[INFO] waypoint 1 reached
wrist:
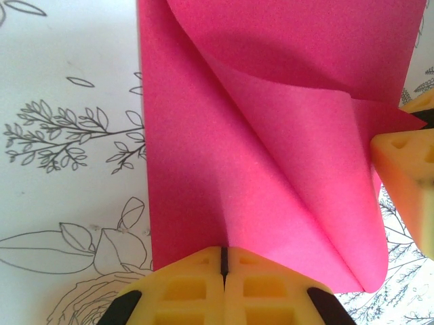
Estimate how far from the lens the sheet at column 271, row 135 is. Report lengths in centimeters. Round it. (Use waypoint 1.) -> 8 cm, roughly.
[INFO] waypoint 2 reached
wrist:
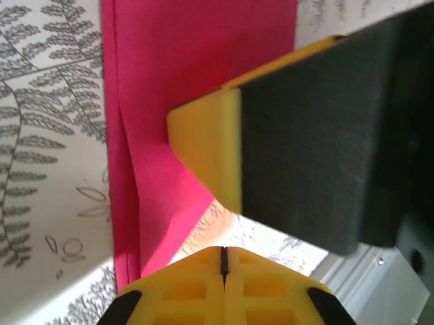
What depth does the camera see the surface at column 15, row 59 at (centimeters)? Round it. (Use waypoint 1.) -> Somewhere near 6 cm.
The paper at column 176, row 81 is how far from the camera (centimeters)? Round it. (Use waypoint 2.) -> Close to 10 cm.
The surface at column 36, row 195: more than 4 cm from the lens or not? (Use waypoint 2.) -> Yes.
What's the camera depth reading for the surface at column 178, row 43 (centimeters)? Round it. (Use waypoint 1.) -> Somewhere near 7 cm.
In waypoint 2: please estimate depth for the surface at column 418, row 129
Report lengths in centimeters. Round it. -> It's 6 cm away.
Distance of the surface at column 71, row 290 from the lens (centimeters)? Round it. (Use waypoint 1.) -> 8 cm from the camera.
